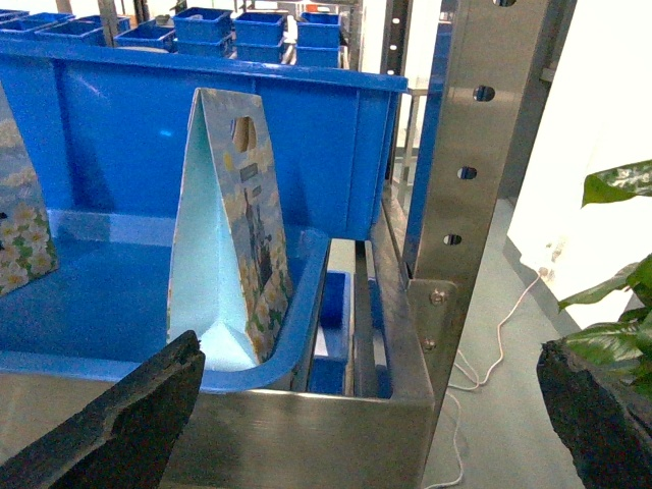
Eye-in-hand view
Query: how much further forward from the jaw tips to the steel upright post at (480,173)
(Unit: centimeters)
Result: Roughly 18.4 centimeters.
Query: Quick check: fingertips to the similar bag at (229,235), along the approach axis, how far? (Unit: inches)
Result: 5.0 inches.
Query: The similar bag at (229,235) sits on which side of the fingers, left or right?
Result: Confirmed: left.
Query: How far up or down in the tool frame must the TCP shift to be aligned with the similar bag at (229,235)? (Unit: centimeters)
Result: For the arm to point straight at the similar bag at (229,235), its up/down shift in the end effector's frame is 3.7 centimeters down.
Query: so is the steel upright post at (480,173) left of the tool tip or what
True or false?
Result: false
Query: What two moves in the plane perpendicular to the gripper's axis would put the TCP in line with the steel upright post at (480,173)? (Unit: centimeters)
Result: Go 8.5 centimeters to the right and 2.0 centimeters down.
